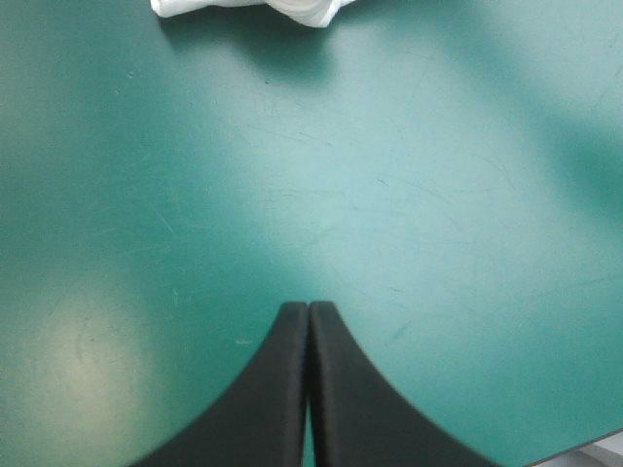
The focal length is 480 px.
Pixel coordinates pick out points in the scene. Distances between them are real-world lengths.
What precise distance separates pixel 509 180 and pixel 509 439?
16.0 centimetres

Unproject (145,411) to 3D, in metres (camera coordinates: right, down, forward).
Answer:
(-0.096, 0.120, 0.289)

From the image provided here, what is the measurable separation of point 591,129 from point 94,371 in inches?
13.73

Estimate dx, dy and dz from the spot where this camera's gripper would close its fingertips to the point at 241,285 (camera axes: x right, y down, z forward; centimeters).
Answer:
(-4.2, 1.6, 18.0)

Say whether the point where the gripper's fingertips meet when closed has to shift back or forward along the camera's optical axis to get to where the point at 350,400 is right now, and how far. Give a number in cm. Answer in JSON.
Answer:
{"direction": "back", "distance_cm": 4.5}

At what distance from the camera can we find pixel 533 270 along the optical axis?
1.012ft

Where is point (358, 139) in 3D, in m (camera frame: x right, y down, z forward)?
(0.033, -0.046, 0.313)

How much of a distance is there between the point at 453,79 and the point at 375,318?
0.17 m

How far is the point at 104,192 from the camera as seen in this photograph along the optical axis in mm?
302

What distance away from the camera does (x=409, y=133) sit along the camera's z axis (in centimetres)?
31.5

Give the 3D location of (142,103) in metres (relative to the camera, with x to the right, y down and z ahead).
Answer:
(-0.105, -0.068, 0.310)

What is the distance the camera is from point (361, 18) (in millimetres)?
322

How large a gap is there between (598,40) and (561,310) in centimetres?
18.3

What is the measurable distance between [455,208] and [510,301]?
6.7 cm

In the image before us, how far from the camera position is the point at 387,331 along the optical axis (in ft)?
0.98

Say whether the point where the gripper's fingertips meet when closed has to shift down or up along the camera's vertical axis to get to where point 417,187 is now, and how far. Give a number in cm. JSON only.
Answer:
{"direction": "up", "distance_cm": 4.6}

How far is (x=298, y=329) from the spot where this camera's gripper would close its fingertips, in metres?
0.02

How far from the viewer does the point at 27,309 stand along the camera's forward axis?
0.958 feet

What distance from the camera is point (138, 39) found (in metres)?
0.32

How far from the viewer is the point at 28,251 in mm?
296

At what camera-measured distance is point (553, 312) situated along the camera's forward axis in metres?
0.31
